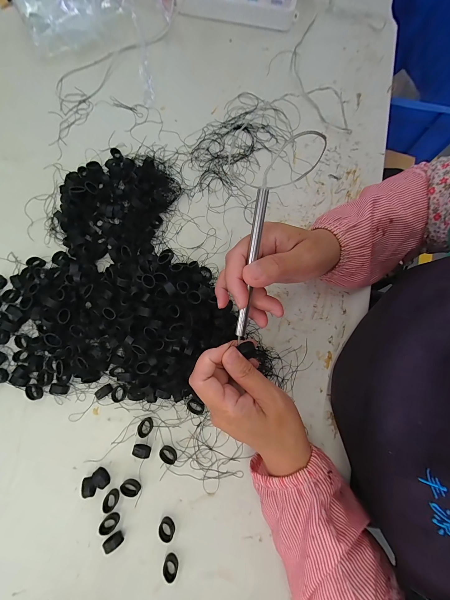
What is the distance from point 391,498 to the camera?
0.199 m

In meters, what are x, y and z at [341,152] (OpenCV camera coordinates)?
(0.184, -0.233, 0.385)

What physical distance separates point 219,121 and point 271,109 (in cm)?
8.9

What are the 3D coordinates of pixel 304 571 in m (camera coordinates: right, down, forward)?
(0.066, 0.225, 0.202)

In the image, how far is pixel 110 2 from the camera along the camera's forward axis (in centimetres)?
42.0

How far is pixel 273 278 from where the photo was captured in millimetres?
192

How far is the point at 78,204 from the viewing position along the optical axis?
338 millimetres

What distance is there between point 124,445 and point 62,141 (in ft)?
1.501

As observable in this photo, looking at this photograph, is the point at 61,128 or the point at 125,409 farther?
the point at 61,128

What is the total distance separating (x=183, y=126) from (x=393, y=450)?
0.495 metres

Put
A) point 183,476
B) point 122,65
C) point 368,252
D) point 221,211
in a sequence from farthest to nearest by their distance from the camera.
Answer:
point 122,65 > point 221,211 > point 183,476 > point 368,252

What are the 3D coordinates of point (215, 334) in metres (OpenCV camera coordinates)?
(-0.011, 0.040, 0.279)

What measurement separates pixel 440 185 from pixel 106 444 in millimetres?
493

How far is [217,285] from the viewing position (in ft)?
0.827

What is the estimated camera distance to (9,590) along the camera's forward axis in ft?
0.858

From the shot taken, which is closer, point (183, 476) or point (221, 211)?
point (183, 476)

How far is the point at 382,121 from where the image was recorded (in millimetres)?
398

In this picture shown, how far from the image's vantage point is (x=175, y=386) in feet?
0.924

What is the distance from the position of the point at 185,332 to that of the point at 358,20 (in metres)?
0.649

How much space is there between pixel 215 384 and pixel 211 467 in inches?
5.78

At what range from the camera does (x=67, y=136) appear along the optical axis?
15.26 inches

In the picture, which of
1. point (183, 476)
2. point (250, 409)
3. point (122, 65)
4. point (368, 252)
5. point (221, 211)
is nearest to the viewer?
point (250, 409)

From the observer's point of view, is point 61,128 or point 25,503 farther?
point 61,128
